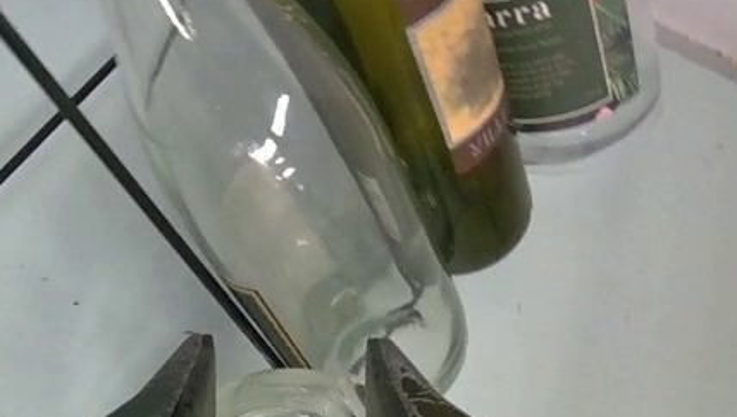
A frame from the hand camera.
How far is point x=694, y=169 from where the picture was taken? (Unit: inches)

Roughly 18.9 in from the viewpoint.

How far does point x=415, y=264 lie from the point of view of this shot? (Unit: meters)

Approximately 0.297 m.

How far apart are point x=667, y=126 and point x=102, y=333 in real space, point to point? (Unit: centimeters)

About 36.3 cm, straight-line.

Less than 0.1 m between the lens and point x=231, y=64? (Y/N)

N

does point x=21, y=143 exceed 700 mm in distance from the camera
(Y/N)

N

